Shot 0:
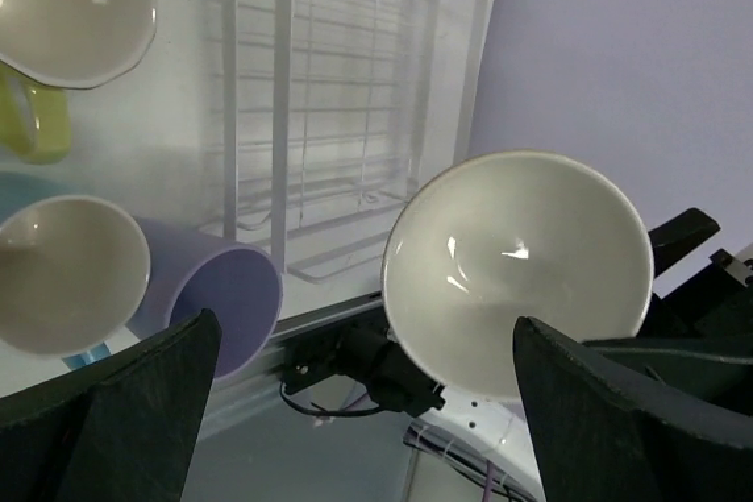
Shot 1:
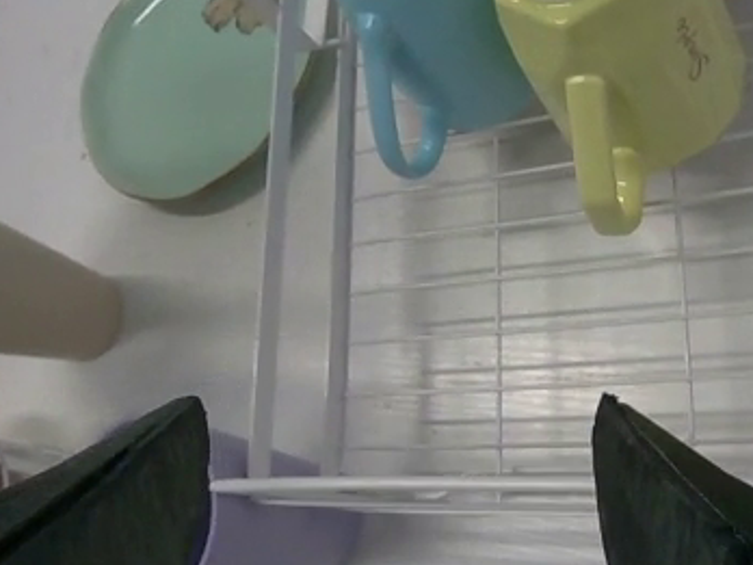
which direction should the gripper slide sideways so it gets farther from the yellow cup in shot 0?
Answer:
Right.
